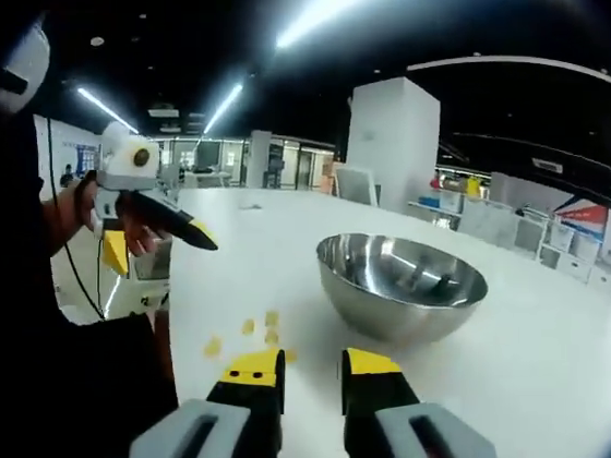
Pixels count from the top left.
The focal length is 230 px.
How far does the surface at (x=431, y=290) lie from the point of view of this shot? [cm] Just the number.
23.9

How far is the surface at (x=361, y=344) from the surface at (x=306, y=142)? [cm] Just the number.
684.1

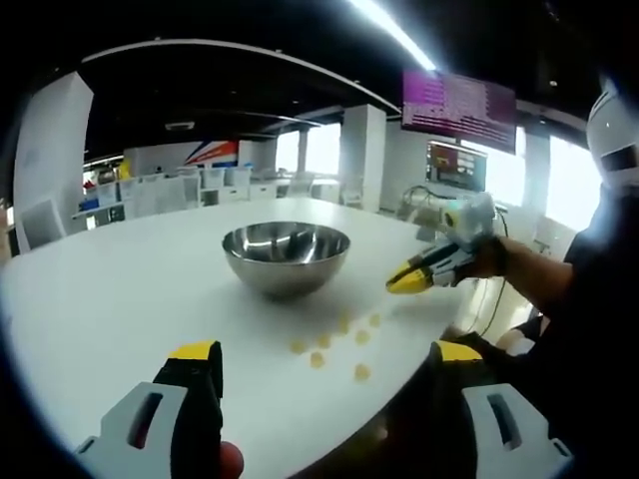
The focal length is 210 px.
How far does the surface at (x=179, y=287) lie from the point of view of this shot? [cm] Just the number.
30.1

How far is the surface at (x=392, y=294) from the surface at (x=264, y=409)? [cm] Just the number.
27.0

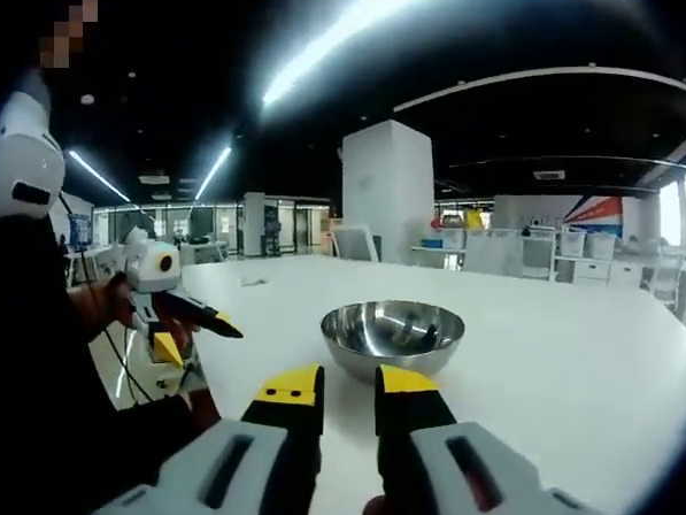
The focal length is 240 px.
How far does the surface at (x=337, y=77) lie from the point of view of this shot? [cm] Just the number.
228.0

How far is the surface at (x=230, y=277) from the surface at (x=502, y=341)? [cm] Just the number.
111.1

